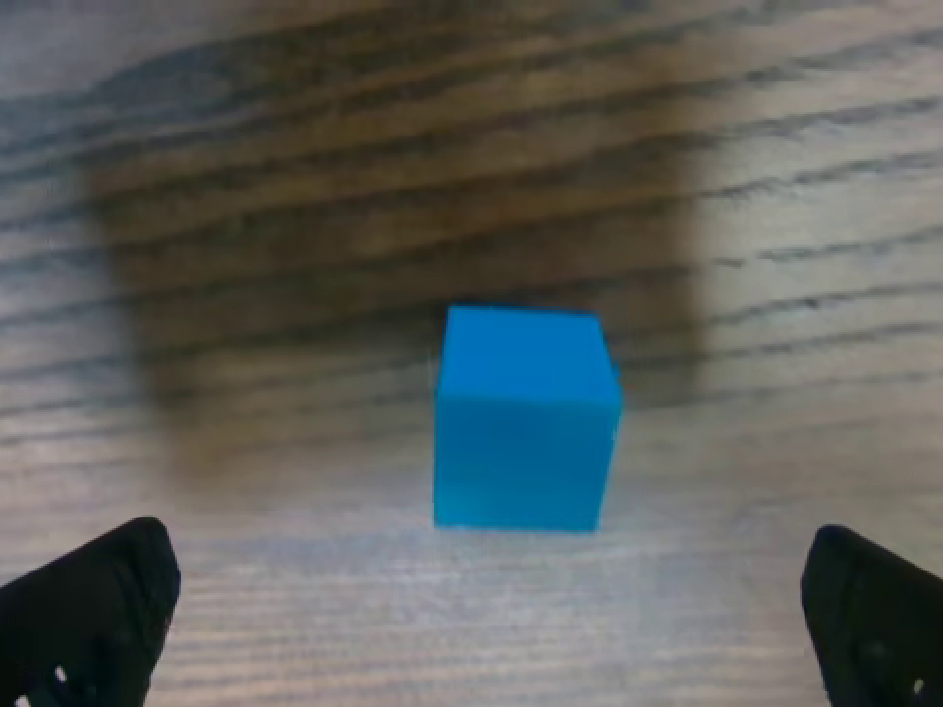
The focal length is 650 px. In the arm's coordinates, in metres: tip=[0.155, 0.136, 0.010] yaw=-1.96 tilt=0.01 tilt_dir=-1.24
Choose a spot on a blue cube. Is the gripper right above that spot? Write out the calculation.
Blue cube: pixel (525, 442)
Spot straight below the gripper: (489, 447)
Gap right in the picture ≈ 0.004 m
Gap up in the picture ≈ 0.021 m
Picture right, in the arm's axes = (cos(yaw), sin(yaw)) = (cos(-1.96), sin(-1.96)) = (-0.379, -0.925)
Picture up, in the arm's axes = (-sin(yaw), cos(yaw)) = (0.925, -0.379)
Move = gap right × picture right + gap up × picture up = 0.004 × (-0.379, -0.925) + 0.021 × (0.925, -0.379) = (0.018, -0.012) m
Goal = tip + move = (0.155, 0.136) + (0.018, -0.012) = (0.173, 0.124) m
Distance to move = √(0.018² + (-0.012)²) = 0.022 m
Lined up (within 0.02 m)? 0.022 ≥ 0.02, so no
